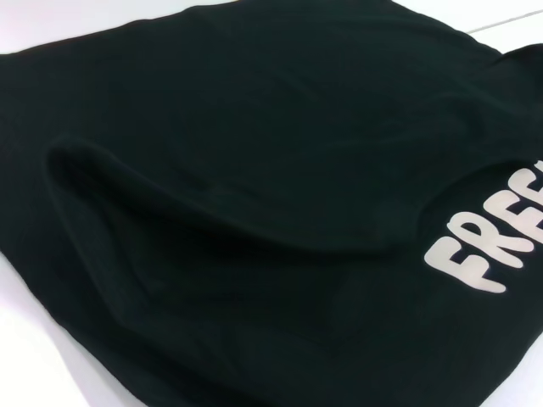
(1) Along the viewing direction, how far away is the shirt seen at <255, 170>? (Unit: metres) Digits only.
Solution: 0.350
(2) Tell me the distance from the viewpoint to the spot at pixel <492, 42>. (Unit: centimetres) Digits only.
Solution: 56.9
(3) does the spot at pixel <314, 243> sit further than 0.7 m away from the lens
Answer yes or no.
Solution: no
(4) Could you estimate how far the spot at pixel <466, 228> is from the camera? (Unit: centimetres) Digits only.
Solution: 32.7
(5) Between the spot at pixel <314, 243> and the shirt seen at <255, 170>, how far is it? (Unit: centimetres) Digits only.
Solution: 8.1
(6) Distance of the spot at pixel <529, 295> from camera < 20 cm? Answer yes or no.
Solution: no
